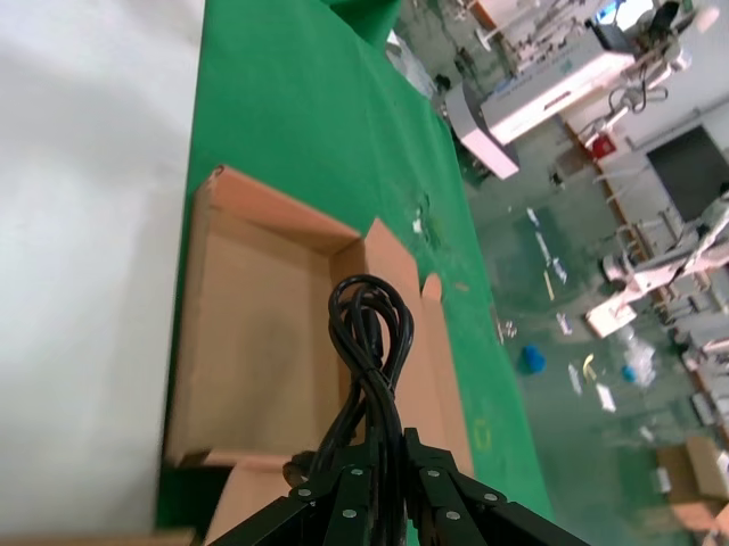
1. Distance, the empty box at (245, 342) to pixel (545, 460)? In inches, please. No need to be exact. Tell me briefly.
About 92 inches.
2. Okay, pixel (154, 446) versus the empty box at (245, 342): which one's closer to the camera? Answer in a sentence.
It's pixel (154, 446).
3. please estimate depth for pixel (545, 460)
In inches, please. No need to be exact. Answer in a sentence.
The depth is 90 inches.
